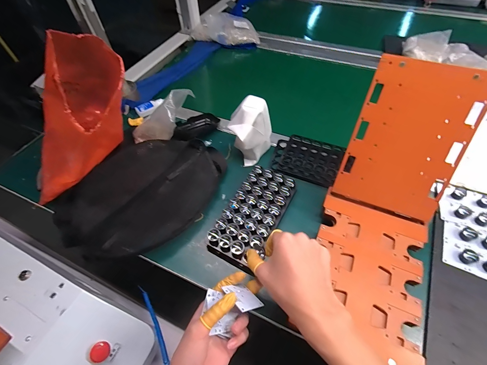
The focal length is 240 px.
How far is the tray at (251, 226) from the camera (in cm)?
45.1
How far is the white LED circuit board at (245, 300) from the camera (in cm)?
32.6
